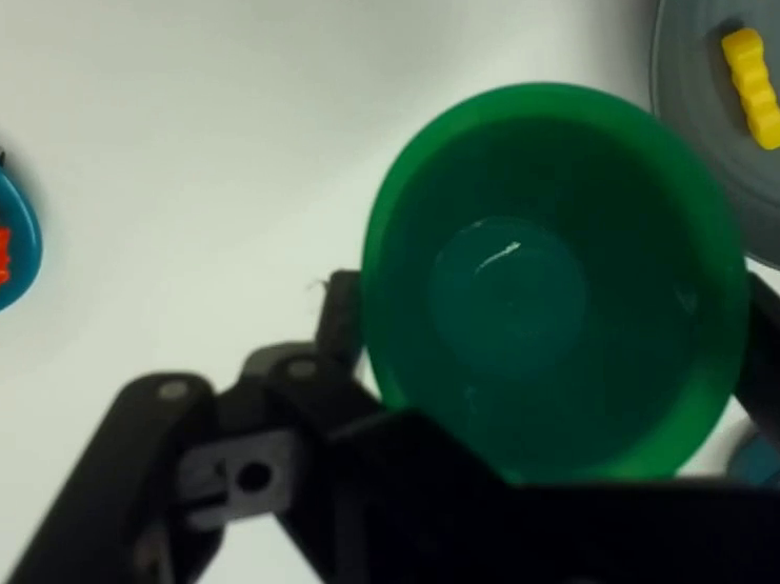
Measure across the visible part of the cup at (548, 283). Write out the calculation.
Actual span ≈ 7.5 cm
Edge pixels: (362, 283), (748, 283)
Apparent span = 748 - 362 = 386 px
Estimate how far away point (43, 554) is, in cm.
8.3
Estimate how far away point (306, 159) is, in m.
0.307
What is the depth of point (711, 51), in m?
0.299
